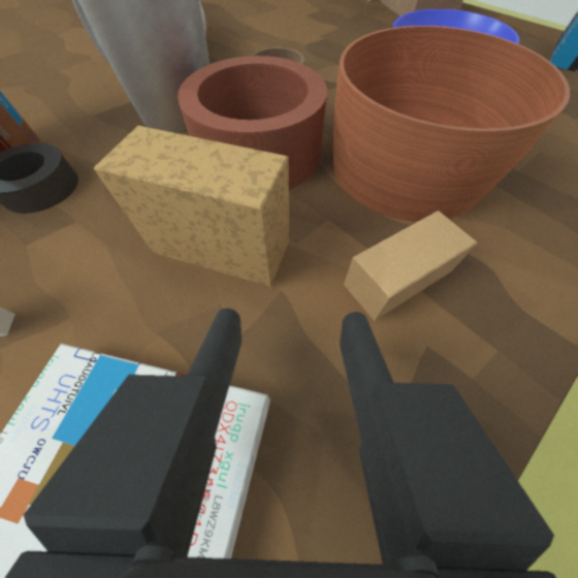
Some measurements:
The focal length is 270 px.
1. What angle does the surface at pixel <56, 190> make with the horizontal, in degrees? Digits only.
90
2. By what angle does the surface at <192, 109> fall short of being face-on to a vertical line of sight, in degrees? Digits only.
1
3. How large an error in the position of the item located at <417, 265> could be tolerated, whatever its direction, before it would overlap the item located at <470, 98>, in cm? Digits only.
1.5
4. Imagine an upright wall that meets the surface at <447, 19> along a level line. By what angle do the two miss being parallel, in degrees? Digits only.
31
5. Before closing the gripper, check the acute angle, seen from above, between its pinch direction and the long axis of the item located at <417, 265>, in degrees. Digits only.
34
